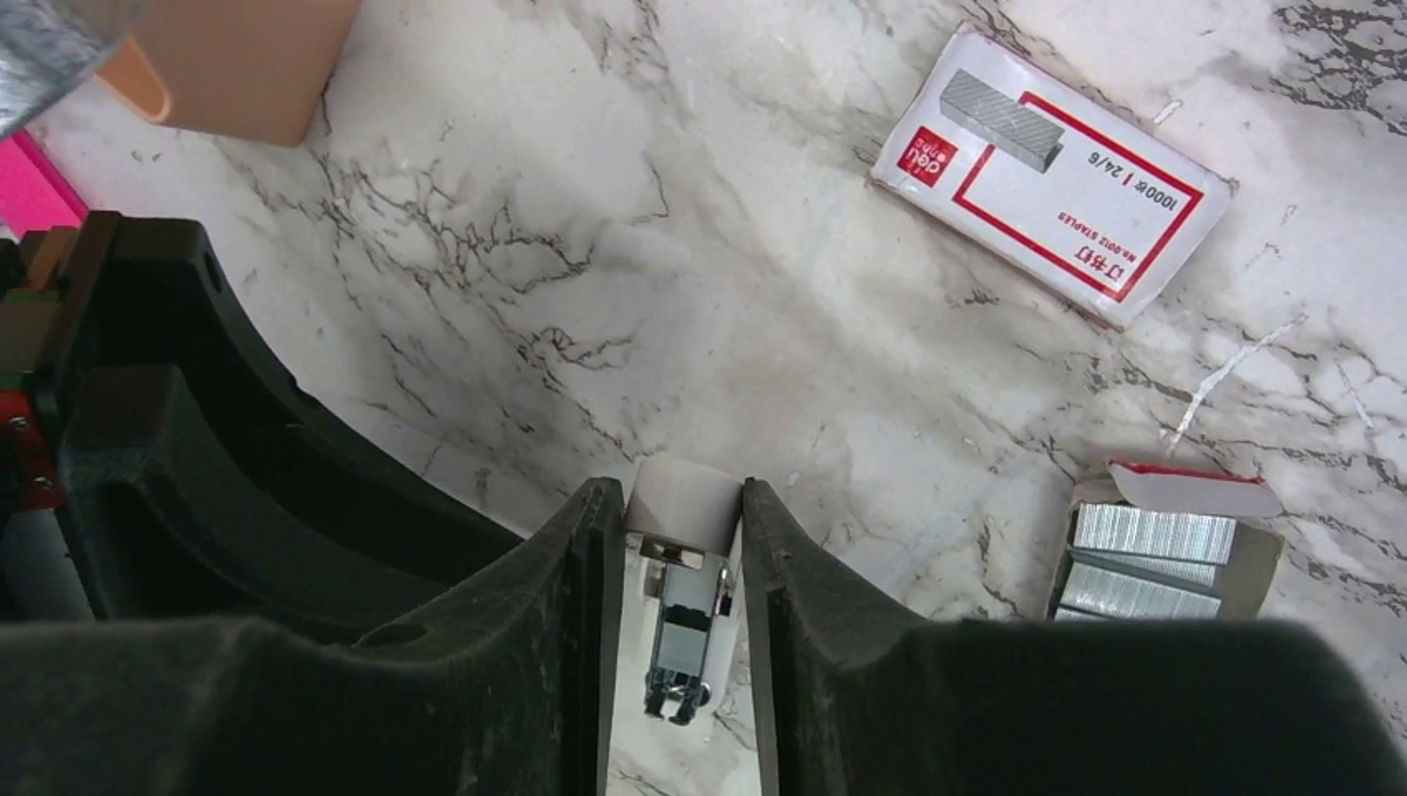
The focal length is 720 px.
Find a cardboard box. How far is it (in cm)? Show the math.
Pixel: (1009, 156)
Opposite edges: (917, 98), (1183, 263)
Span in the image = sqrt((1183 - 917)**2 + (263 - 98)**2) = 313 px
Actual span ~ 6.7 cm
Depth = focal length * actual span / span in the image = 720 * 6.7 / 313 = 15.4 cm
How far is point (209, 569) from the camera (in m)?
0.10
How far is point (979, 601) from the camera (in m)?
0.19
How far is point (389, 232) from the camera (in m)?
0.21
